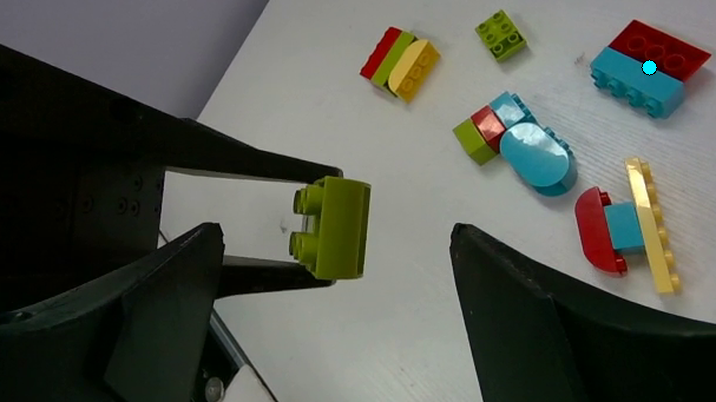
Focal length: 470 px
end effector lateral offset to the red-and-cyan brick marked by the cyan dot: right 234 millimeters
